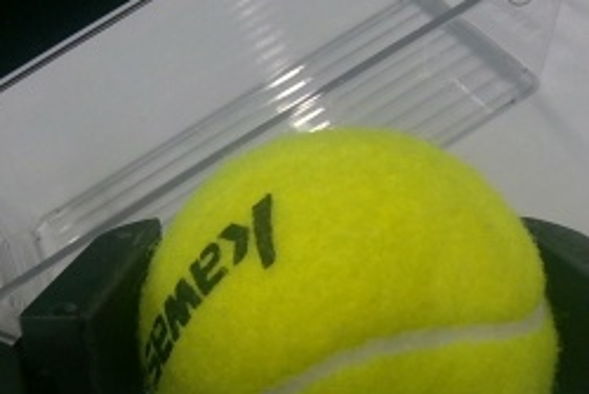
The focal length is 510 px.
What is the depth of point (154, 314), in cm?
7.7
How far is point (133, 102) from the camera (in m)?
0.297
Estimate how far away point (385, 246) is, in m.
0.064
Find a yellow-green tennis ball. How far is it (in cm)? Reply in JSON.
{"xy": [349, 336], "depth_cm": 6.1}
